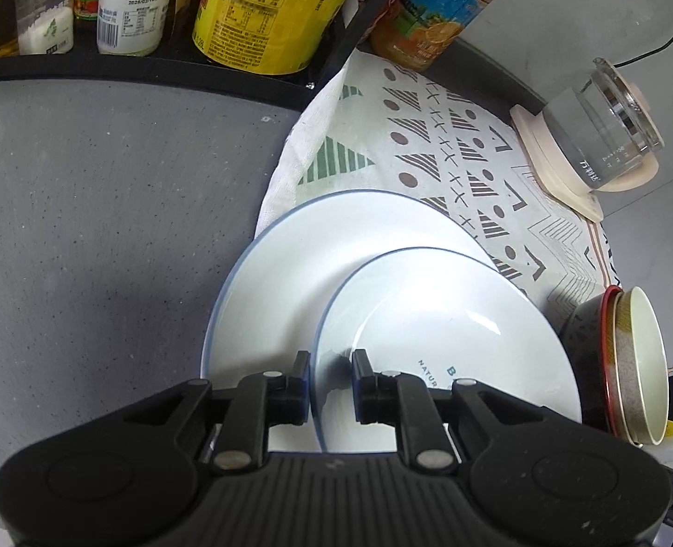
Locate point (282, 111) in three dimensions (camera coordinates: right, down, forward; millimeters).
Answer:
(-40, -120, 236)

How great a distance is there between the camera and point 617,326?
203 mm

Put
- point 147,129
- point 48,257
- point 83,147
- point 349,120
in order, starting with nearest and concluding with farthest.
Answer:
point 48,257, point 83,147, point 147,129, point 349,120

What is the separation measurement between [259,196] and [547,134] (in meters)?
0.400

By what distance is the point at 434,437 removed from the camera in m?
0.067

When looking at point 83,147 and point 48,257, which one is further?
point 83,147

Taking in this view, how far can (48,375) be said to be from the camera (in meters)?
0.119

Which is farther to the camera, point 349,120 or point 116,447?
point 349,120

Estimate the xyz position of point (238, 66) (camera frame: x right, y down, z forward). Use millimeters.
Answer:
(-66, -139, 195)

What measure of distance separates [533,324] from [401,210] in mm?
112

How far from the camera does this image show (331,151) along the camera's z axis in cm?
23.8

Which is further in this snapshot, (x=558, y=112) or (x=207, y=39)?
(x=558, y=112)

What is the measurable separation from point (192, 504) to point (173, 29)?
280 millimetres

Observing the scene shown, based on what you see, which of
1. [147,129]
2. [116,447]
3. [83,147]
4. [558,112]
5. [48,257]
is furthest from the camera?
[558,112]

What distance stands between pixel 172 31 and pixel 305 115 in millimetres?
131

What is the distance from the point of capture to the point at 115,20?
0.145 metres

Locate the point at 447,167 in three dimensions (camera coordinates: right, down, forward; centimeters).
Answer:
(10.3, -9.8, 29.7)

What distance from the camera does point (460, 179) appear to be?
0.301m

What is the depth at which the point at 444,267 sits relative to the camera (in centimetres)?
19.0

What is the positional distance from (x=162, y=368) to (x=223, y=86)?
0.187 m

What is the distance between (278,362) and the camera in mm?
147

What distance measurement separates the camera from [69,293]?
0.137 m

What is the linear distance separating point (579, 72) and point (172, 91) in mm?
587
